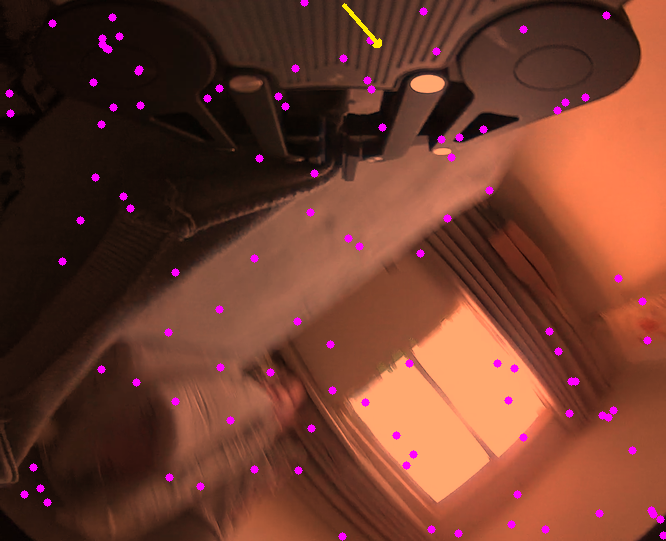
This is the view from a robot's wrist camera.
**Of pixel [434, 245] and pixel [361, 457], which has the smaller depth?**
Pixel [361, 457].

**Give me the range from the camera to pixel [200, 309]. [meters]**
0.59 m.

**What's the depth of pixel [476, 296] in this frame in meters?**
2.19 m.

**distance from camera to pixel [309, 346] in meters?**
2.20 m.

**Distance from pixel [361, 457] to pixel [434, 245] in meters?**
1.67 m.

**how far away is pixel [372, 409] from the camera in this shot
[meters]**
2.18 m.

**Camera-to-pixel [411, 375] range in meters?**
2.23 m.

